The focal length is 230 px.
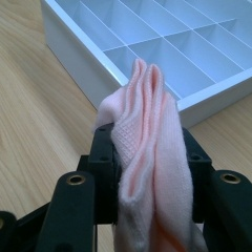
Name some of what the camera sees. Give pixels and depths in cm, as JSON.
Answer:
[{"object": "folded pink sock", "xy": [151, 152], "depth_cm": 8.0}]

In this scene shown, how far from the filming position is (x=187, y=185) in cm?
7.1

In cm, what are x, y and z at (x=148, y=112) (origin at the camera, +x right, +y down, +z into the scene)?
(0.9, -0.5, 9.0)

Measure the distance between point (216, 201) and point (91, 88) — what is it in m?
0.206

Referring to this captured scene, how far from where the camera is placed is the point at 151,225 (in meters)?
0.074

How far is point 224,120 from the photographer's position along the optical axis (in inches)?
11.78

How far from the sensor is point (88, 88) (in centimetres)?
25.8

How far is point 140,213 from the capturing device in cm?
7.1

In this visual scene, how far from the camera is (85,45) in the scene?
0.676ft

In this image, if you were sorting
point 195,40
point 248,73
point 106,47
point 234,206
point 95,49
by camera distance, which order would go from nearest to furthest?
point 234,206
point 95,49
point 248,73
point 106,47
point 195,40

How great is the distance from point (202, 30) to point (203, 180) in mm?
323

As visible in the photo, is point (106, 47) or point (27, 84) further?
point (106, 47)

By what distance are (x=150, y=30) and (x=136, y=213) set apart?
0.942ft

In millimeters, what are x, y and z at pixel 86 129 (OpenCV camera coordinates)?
(-43, 4, 249)

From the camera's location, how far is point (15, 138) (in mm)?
226

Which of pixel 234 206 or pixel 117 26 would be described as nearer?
pixel 234 206

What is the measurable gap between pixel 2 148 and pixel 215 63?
0.283 meters

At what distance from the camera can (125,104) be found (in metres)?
0.095
